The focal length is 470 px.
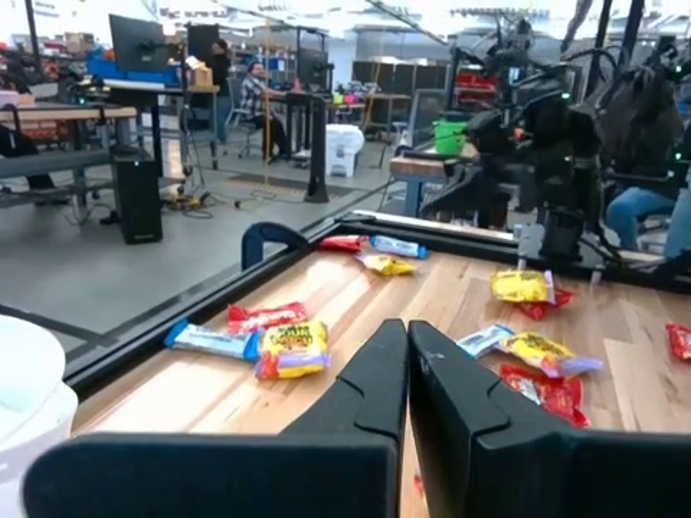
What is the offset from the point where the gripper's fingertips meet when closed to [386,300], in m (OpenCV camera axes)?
(0.036, 0.031, 0.470)

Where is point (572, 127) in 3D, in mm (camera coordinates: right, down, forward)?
(292, -169, 585)

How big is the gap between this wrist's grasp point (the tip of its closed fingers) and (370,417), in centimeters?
4.9

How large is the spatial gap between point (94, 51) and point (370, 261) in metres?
4.510

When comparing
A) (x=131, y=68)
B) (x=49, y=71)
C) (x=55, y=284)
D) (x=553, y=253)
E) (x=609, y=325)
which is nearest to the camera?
(x=609, y=325)

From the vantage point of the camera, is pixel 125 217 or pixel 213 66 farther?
pixel 213 66

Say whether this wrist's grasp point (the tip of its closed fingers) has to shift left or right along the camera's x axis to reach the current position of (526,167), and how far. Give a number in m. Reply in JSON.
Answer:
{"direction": "right", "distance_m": 0.187}

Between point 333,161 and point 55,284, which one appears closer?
point 55,284

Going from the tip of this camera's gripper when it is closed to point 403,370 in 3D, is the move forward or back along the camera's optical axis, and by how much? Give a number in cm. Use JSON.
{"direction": "back", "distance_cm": 3.2}

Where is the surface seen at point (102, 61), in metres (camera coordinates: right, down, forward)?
(-2.103, -1.718, 4.132)

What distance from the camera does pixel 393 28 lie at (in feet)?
16.848

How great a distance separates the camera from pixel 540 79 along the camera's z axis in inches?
22.26

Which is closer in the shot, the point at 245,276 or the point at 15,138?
the point at 245,276

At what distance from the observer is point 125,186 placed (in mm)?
3271

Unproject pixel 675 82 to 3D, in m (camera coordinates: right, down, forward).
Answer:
(0.525, -0.281, 0.713)

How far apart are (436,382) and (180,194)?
452.7cm

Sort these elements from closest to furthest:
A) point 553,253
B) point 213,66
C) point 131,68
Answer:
point 553,253 < point 131,68 < point 213,66

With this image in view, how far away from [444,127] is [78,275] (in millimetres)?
2243

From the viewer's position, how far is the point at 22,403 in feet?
0.800

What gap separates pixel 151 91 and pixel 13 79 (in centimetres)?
113.2

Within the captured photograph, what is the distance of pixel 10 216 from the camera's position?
3730 millimetres

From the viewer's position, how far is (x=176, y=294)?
2.616 meters

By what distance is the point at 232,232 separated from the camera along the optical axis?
3718 mm

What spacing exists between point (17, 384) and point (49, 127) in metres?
4.094

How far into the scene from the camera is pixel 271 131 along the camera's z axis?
566.7cm

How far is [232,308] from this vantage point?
0.520 meters

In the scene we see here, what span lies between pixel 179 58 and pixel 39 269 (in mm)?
2601
